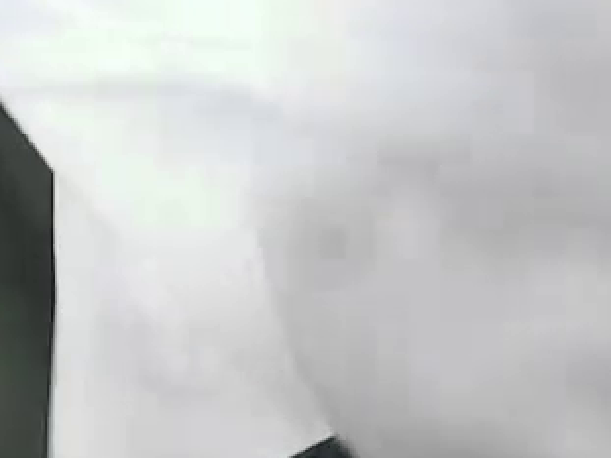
Question: How far from the camera would you say the point at (236, 93) is?
A: 7.7 cm B: 14.3 cm
Answer: B: 14.3 cm

Question: How far off is the point at (211, 179) from whoever took this picture?
A: 25.8 cm B: 45.6 cm C: 80.8 cm D: 14.5 cm
Answer: D: 14.5 cm

Question: distance from camera to the point at (71, 329)?
A: 8.0 cm B: 16.0 cm
Answer: B: 16.0 cm

Question: Could you estimate how far the point at (52, 293) is from the camera?
A: 16.3 cm B: 8.8 cm
Answer: A: 16.3 cm

